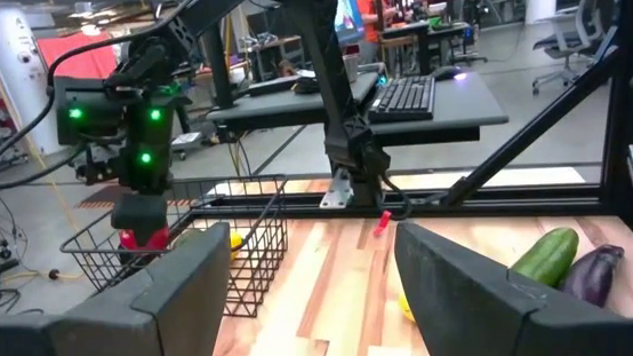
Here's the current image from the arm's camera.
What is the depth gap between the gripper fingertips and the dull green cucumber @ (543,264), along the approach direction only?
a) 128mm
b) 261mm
b
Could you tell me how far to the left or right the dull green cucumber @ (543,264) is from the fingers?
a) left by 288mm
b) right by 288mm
b
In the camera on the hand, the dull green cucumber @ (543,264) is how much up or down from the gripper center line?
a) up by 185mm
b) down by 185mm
b
